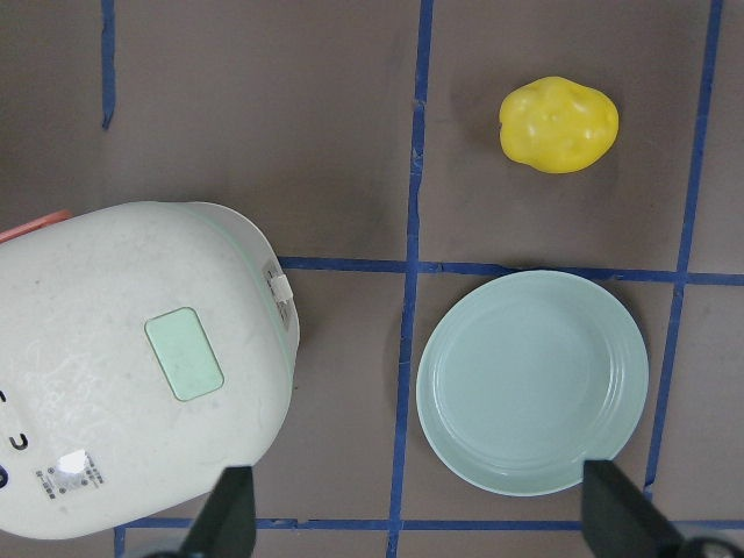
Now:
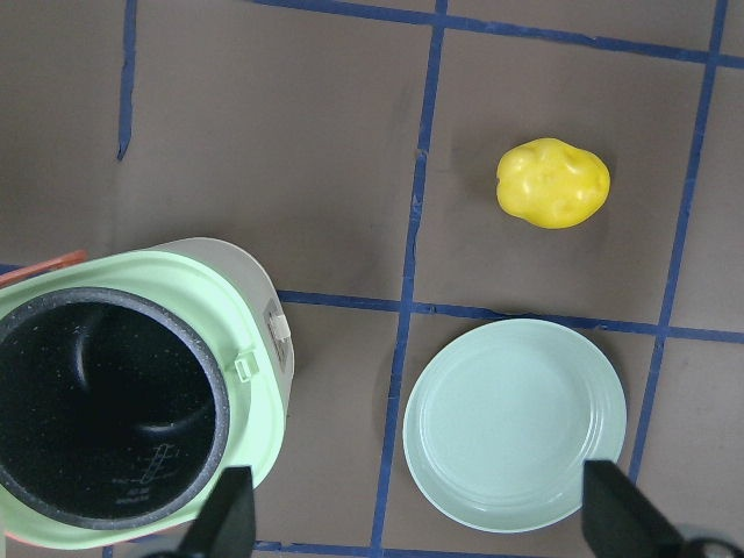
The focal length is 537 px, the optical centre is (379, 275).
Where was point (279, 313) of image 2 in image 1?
[279, 274]
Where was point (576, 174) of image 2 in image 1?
[582, 112]
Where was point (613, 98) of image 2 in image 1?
[617, 33]
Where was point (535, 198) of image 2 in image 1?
[540, 140]
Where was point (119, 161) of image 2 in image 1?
[104, 130]
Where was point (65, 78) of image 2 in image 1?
[43, 46]
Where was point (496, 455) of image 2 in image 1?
[515, 416]
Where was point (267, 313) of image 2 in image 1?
[266, 271]
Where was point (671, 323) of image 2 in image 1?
[689, 269]
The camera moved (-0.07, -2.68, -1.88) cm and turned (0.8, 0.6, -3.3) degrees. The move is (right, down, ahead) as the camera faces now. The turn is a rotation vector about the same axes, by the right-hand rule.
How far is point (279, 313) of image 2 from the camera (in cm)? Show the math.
Same point in image 1: (279, 274)
Lens distortion: small
With the camera's turn undone = (279, 274) rotated by (-0.8, -0.6, 3.3) degrees = (273, 276)
Shift in y = 276 - 313 = -37 px
Pixels from centre = 276 - 275 = 1 px
Depth = (focal length · move down - pixels from centre · move ahead) / shift = (537 · (-2.68) - 1 · (-1.88)) / (-37) = (-1439.16 - (-1.88)) / (-37) = -1437.28 / (-37) = 38.8 cm
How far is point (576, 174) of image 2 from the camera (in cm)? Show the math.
Same point in image 1: (582, 112)
Lens distortion: small
With the camera's turn undone = (582, 112) rotated by (-0.8, -0.6, 3.3) degrees = (584, 132)
Shift in y = 132 - 174 = -42 px
Pixels from centre = 132 - 275 = -143 px
Depth = (focal length · move down - pixels from centre · move ahead) / shift = (537 · (-2.68) - (-143) · (-1.88)) / (-42) = (-1439.16 - 268.84) / (-42) = -1708 / (-42) = 40.7 cm
